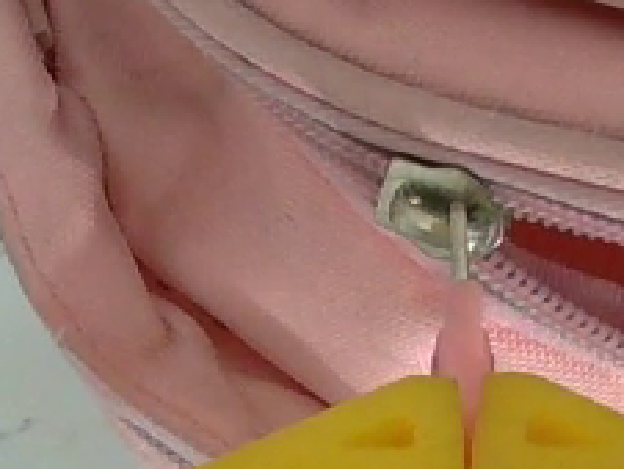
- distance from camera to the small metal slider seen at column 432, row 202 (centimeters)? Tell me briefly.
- Depth: 11.0 centimeters.
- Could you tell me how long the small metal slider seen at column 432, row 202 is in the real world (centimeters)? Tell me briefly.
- 1.4 centimeters or so.
